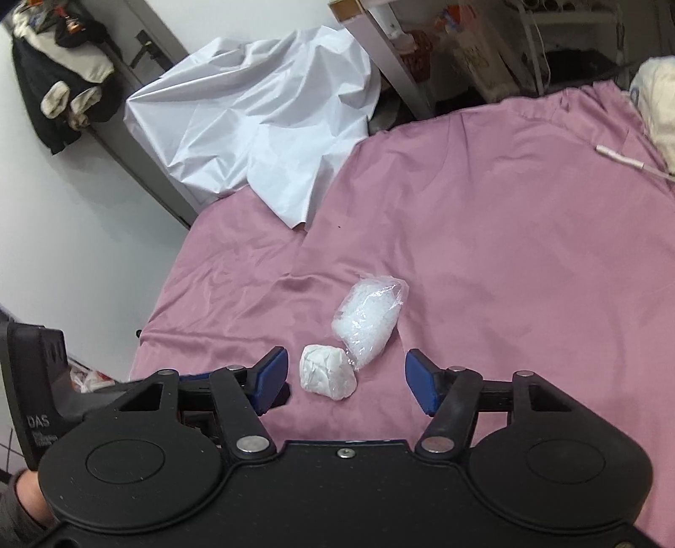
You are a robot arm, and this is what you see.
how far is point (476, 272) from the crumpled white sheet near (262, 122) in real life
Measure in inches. ~22.6 in
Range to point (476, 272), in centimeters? ~26.3 cm
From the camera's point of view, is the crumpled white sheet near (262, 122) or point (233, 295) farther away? The crumpled white sheet near (262, 122)
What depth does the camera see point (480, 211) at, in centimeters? ~29.8 cm
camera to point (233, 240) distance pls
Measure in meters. ~0.527 m
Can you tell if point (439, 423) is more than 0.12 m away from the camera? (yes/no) No
